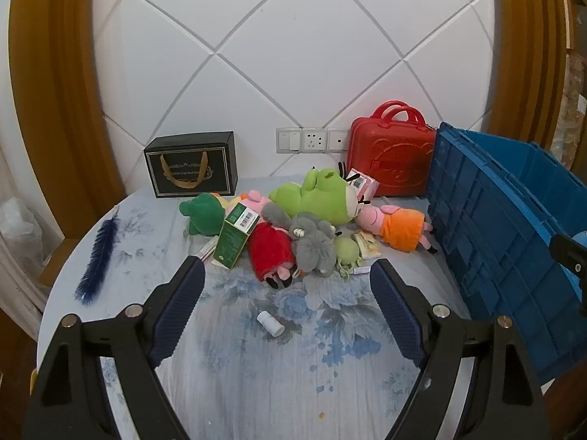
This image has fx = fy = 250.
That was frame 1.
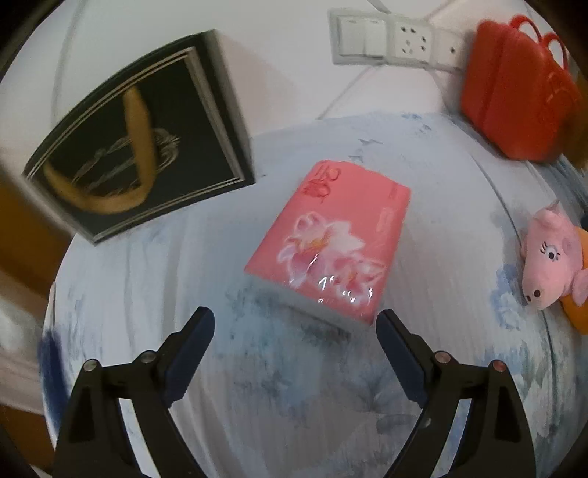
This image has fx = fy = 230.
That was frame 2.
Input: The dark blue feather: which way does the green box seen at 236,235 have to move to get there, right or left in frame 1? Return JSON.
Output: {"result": "left"}
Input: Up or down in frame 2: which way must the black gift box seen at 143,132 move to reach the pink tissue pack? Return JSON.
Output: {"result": "down"}
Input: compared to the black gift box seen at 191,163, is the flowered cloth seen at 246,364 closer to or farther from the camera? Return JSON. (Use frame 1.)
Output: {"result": "closer"}
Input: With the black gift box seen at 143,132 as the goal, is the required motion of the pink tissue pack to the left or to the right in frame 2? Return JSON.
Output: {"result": "left"}
